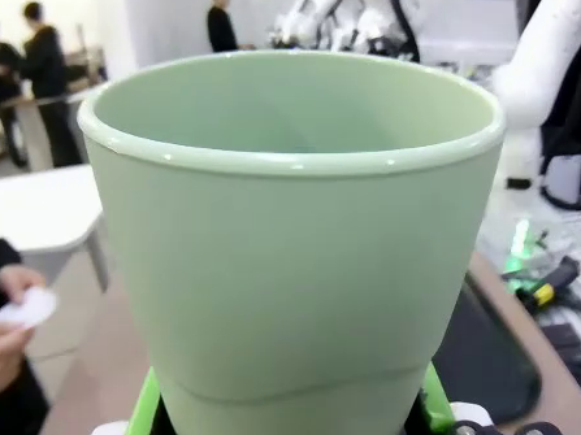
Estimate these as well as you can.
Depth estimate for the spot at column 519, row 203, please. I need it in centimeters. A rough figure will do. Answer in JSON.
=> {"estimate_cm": 91}
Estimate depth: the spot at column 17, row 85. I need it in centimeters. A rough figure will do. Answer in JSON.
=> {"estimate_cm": 345}
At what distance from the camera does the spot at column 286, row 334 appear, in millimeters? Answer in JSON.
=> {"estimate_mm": 70}
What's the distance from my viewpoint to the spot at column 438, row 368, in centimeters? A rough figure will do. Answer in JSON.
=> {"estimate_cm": 50}
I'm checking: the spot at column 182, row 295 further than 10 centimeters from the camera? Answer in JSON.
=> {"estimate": false}
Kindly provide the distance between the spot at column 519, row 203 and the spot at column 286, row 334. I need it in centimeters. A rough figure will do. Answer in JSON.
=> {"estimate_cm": 97}
